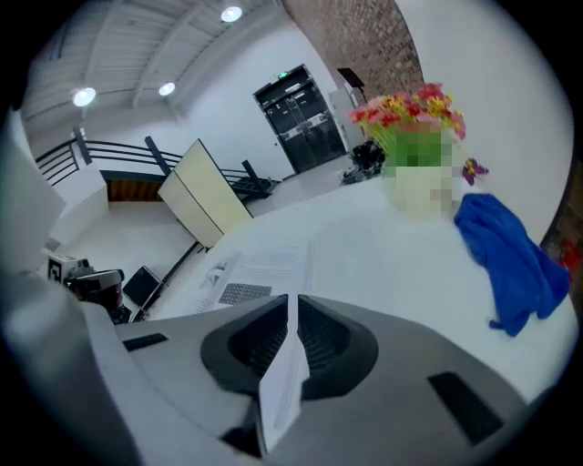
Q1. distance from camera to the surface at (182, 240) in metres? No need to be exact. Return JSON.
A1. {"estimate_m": 3.7}

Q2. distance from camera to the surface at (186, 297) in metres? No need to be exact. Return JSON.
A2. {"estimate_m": 0.3}

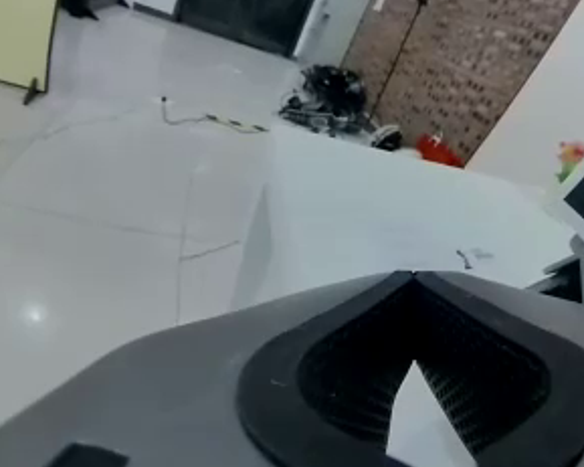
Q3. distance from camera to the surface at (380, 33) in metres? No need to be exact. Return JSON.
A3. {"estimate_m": 2.9}

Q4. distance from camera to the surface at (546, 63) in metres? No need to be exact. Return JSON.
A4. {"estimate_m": 1.0}

